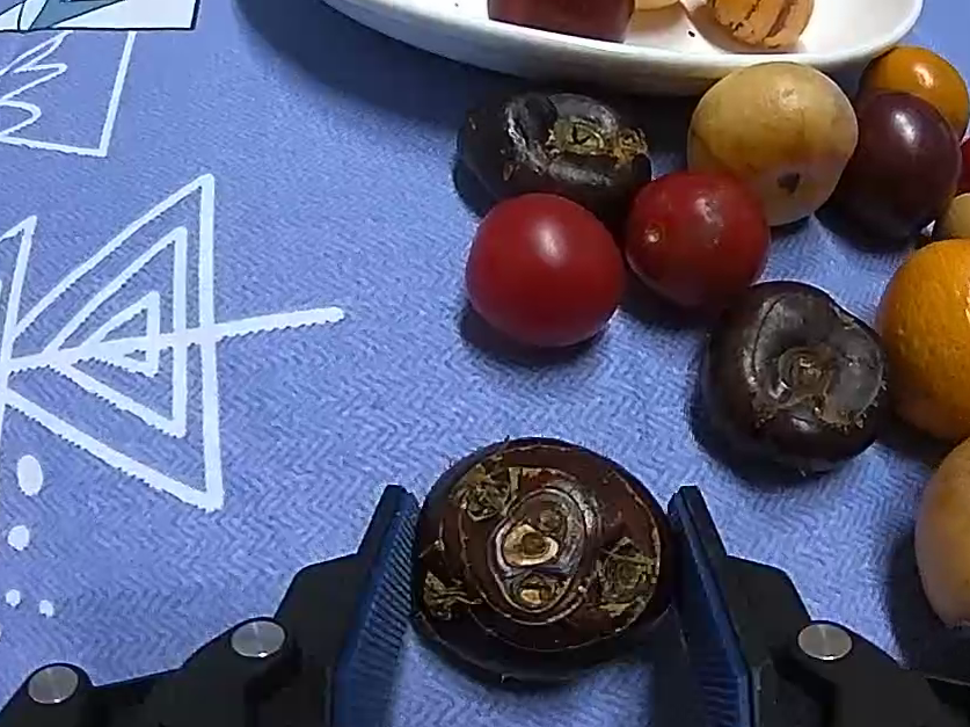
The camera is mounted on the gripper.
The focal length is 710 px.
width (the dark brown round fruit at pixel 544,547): 0.040 meters.
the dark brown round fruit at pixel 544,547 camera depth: 0.103 meters.
